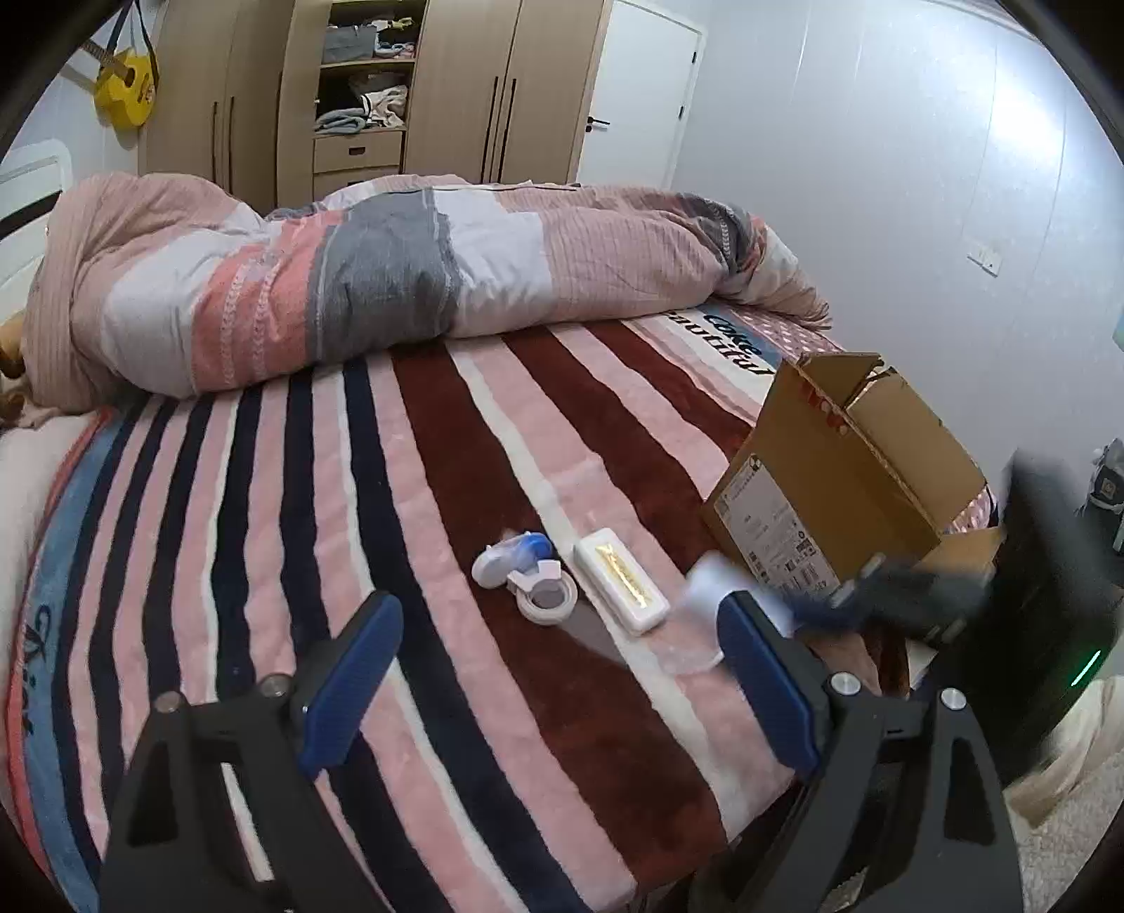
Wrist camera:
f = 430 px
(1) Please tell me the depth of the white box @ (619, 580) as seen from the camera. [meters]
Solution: 0.303 meters
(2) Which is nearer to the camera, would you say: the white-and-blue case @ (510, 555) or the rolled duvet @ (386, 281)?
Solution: the white-and-blue case
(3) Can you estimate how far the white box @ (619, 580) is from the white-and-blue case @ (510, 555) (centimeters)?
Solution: 8.0 centimeters
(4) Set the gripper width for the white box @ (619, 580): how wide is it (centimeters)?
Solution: 3.8 centimeters
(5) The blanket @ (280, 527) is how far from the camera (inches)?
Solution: 11.8 inches
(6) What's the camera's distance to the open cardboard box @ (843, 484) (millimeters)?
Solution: 220 millimeters
